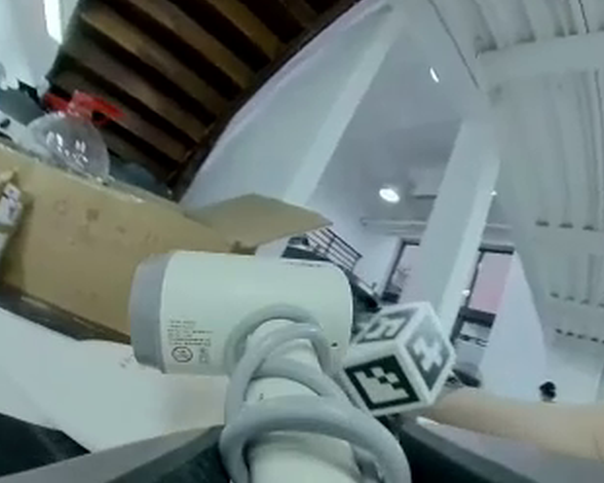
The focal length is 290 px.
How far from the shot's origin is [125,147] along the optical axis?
225.1 cm

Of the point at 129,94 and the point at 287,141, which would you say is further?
the point at 129,94

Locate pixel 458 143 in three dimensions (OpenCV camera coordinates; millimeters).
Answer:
(1012, -669, 1773)

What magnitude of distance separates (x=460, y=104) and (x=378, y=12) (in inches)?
29.41

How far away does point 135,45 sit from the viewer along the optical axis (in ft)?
5.40

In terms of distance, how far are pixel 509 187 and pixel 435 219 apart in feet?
3.97

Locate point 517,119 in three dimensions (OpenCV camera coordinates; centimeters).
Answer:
(152.9, -92.9, 179.7)

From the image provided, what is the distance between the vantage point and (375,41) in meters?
1.29

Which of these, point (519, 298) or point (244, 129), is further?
point (519, 298)

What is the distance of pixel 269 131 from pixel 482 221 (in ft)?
4.26

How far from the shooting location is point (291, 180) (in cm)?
106.1

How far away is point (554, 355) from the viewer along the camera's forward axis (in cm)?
409.9

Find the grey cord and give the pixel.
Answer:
(377, 456)

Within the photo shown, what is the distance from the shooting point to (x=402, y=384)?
0.21 m

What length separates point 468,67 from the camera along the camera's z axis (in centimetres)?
144.4

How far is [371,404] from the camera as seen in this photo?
0.23 metres

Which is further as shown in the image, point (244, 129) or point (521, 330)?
point (521, 330)

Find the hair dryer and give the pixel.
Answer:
[240,310]

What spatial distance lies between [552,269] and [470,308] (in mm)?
2716
